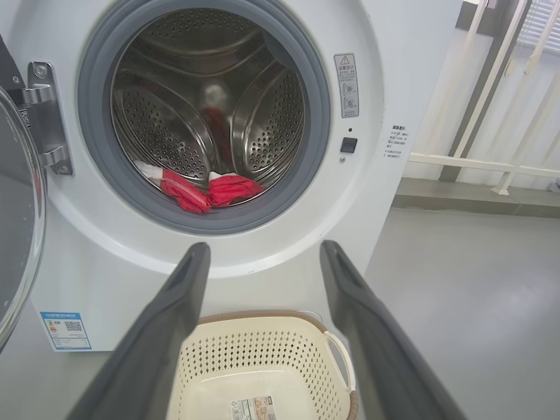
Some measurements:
### From the camera's point of view, which is nearer: the surface at (25, 237) or the surface at (462, 34)?
The surface at (25, 237).

### Give me the range from the camera to the surface at (424, 149). Give it in millimetres.
Approximately 1450 mm.

### Range to the surface at (512, 89)? Give it in millimetres.
Approximately 1341 mm.

### How far does the camera sit from the surface at (154, 261)? Give it in millimetres.
Approximately 451 mm.

### Which of these is closer to the viewer: the surface at (74, 53) or the surface at (21, 368)?
The surface at (74, 53).

